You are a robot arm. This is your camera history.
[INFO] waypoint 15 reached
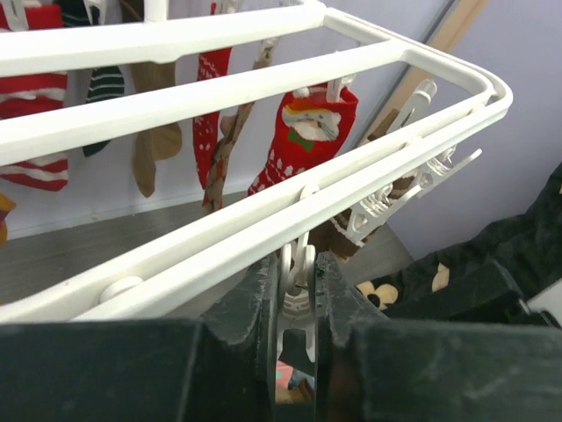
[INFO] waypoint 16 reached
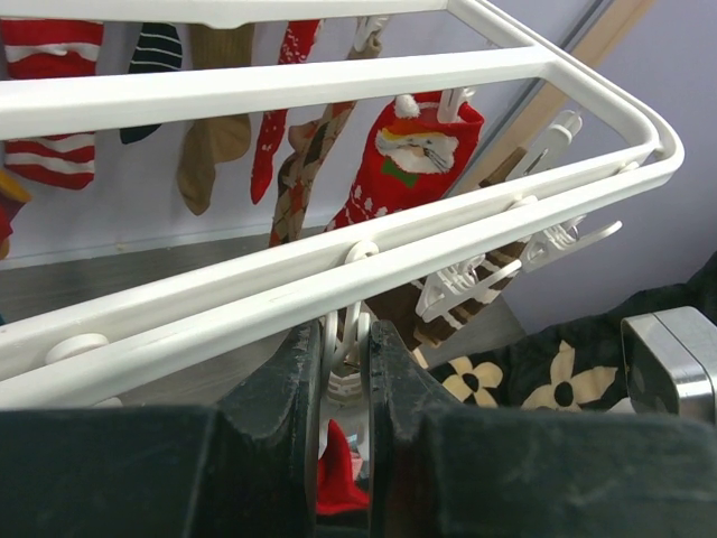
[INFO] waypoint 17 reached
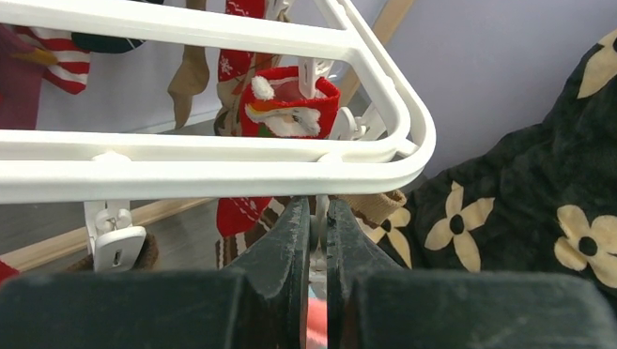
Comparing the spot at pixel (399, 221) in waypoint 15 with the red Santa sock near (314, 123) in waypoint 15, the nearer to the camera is the red Santa sock near (314, 123) in waypoint 15.
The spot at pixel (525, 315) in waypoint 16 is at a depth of 86.8 cm.
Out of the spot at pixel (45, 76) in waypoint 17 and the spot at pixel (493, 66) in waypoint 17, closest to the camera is the spot at pixel (45, 76) in waypoint 17.
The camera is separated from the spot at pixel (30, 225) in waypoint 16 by 54.7 cm.
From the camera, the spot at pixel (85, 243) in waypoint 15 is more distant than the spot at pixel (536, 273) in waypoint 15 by 11.1 cm.
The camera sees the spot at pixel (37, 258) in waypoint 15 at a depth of 58.9 cm.
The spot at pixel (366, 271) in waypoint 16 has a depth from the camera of 12.7 cm.
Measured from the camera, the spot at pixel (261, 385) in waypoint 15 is 5.5 cm away.
